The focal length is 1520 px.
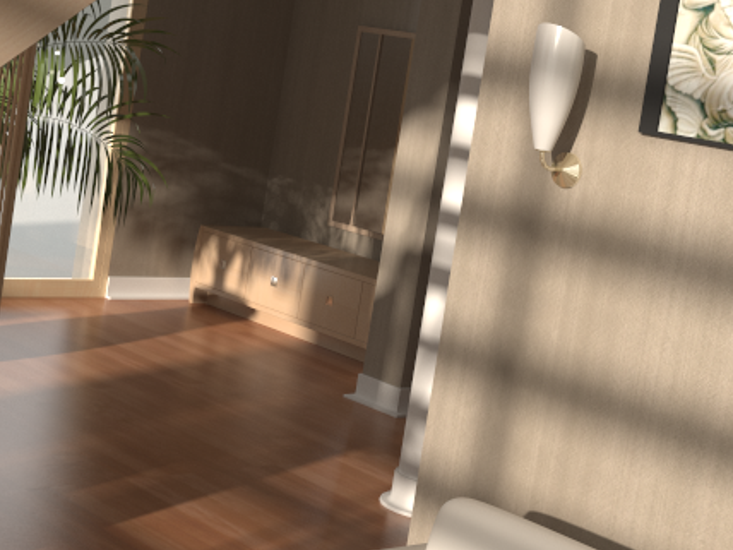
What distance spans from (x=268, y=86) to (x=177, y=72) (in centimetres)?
69

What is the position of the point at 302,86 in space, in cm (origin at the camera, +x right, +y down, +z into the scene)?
(-38, -112, 900)

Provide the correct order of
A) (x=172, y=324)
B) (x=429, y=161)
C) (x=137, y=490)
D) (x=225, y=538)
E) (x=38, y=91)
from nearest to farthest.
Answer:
1. (x=225, y=538)
2. (x=137, y=490)
3. (x=38, y=91)
4. (x=429, y=161)
5. (x=172, y=324)

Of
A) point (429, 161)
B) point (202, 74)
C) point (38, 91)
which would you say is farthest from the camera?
point (202, 74)

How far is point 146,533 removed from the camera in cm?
481

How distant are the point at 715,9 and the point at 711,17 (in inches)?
0.7

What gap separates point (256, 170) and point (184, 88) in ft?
2.52

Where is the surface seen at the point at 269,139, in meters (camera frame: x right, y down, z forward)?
(-0.59, -0.82, 9.16)

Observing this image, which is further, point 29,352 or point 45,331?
point 45,331

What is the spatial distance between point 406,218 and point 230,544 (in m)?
2.40

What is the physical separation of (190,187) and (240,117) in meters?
0.53

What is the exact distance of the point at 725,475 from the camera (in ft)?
10.2

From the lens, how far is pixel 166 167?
8.67m

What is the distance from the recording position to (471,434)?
3604 mm

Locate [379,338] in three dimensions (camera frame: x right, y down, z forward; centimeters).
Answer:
(6, 29, 702)

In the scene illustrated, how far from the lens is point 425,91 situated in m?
6.82

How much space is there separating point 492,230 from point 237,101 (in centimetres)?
554

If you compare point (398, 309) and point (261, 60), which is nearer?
point (398, 309)

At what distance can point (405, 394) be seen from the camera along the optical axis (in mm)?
6930

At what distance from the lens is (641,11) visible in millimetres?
3263

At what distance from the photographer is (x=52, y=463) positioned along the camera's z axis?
5368 mm

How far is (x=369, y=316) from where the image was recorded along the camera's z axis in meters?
7.78
